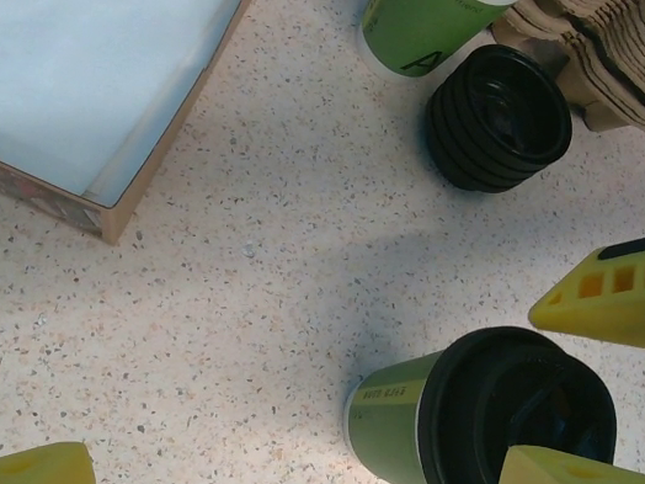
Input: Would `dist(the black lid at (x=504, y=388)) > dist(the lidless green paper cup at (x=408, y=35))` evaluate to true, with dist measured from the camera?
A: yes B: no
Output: B
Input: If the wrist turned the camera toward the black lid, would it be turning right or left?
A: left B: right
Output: B
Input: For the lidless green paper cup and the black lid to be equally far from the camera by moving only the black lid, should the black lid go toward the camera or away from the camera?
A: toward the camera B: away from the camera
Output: B
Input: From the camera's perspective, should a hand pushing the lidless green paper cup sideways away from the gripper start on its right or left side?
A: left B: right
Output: A
